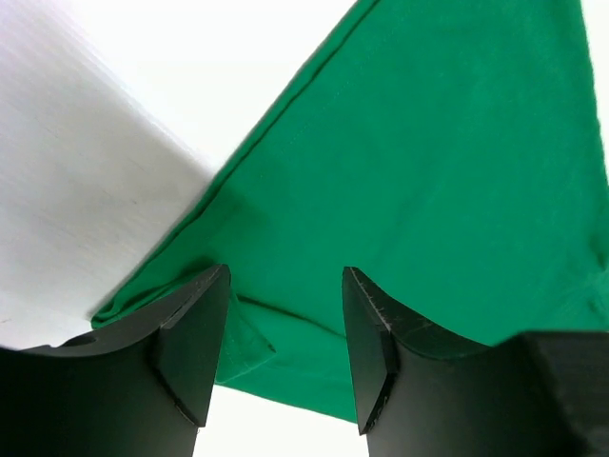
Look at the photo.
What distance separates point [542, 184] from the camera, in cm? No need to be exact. The camera is 28 centimeters from point [542, 184].
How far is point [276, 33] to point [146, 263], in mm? Looks like 128 millimeters.
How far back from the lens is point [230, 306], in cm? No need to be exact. Approximately 23 centimeters.
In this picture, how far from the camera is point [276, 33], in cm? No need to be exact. Looks like 16 centimeters.
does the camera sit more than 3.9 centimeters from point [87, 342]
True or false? True
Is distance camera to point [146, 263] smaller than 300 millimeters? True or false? True
